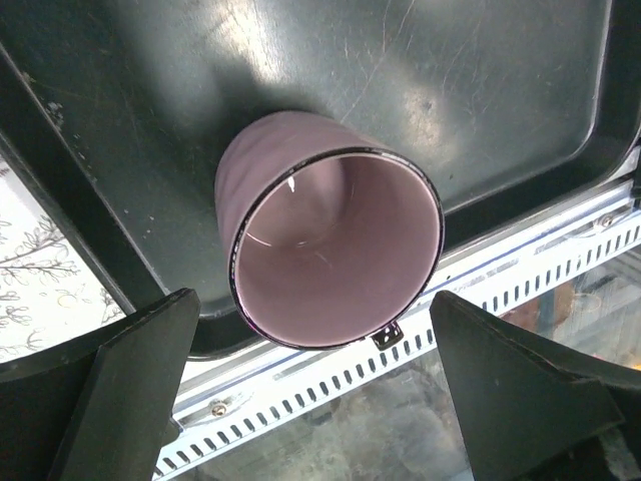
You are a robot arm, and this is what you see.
Input: Please identify which of the spot at pixel (549,353) and the spot at pixel (405,410) is nearest the camera. Tell me briefly.
Output: That would be the spot at pixel (549,353).
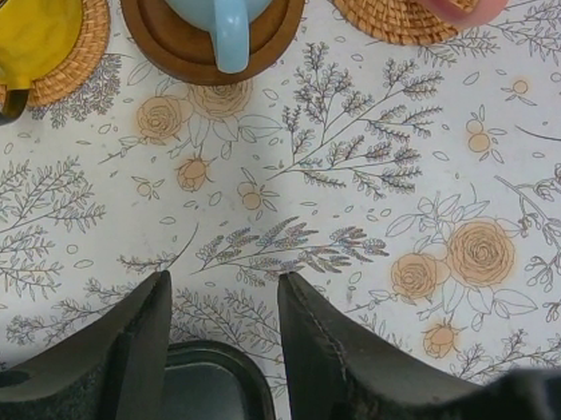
Input: Please identify which of the spot at pixel (133,252) and the spot at pixel (82,343) is nearest the camera. Tell me briefly.
Output: That would be the spot at pixel (82,343).
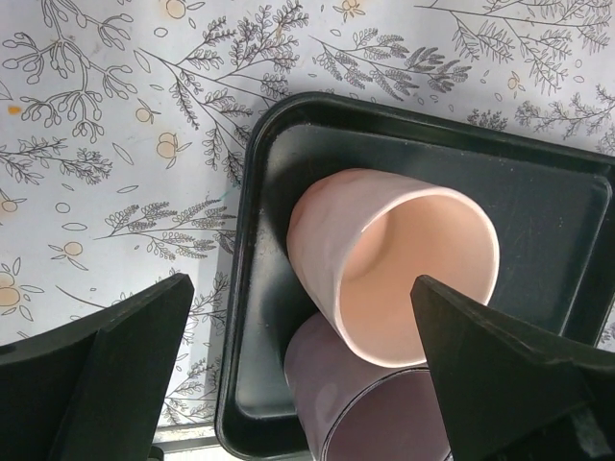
Input: Please identify which of the spot at pixel (376,399) and the spot at pixel (298,227) is nearest the camera. Tell me briefly.
Output: That would be the spot at pixel (298,227).
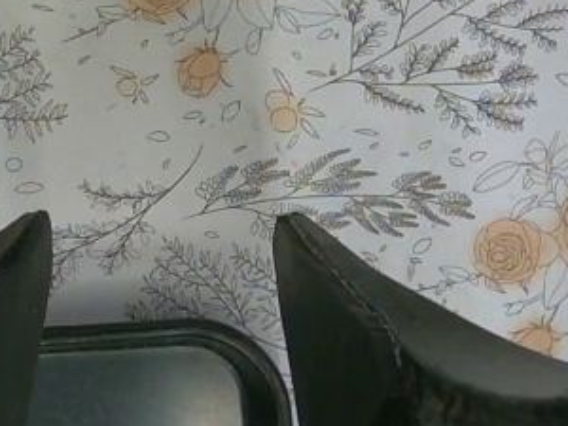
Input: Please identify which of the spot at pixel (307,385) and the spot at pixel (125,142) is nearest the camera. Tell me briefly.
Output: That would be the spot at pixel (307,385).
